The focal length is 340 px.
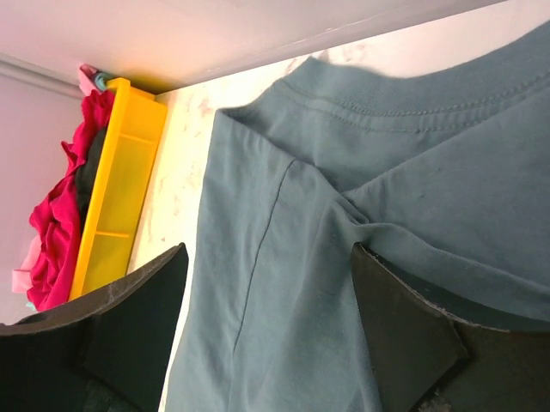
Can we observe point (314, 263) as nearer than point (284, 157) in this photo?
Yes

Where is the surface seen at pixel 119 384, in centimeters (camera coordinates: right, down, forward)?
(-3.8, 4.4, 8.2)

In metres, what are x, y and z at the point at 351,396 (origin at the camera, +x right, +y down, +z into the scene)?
(0.034, 0.082, 0.143)

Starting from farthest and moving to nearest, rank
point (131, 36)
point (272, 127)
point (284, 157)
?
point (131, 36), point (272, 127), point (284, 157)

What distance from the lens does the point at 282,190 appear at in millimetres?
200

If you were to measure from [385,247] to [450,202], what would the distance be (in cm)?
3.0

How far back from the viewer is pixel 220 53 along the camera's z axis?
27.5 centimetres

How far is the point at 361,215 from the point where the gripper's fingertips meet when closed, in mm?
45

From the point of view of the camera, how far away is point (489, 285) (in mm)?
109

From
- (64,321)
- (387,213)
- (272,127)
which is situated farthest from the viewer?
(272,127)

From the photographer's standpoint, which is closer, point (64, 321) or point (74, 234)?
point (64, 321)

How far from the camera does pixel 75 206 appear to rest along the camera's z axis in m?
0.42

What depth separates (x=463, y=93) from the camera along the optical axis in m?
0.13

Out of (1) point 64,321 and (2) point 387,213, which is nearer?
(1) point 64,321

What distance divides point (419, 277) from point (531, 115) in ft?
0.22

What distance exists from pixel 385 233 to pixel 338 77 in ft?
0.32

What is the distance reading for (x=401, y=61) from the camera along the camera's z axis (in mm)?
156

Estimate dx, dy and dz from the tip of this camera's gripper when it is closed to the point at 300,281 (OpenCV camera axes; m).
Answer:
(0.016, 0.019, 0.028)

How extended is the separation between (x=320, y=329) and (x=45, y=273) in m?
0.50

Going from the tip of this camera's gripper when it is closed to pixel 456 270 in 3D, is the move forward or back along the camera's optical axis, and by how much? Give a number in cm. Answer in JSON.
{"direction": "back", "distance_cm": 3.2}

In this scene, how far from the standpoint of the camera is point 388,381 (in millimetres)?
103

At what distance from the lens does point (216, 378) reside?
225mm

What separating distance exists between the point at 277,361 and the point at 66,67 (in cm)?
50.7

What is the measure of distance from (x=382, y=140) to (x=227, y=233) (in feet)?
0.43

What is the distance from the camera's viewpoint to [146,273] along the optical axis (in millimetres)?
108

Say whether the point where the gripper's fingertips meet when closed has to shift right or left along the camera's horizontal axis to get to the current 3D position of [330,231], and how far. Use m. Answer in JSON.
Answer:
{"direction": "right", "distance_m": 0.029}

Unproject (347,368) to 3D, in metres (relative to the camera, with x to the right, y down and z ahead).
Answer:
(0.033, 0.072, 0.147)
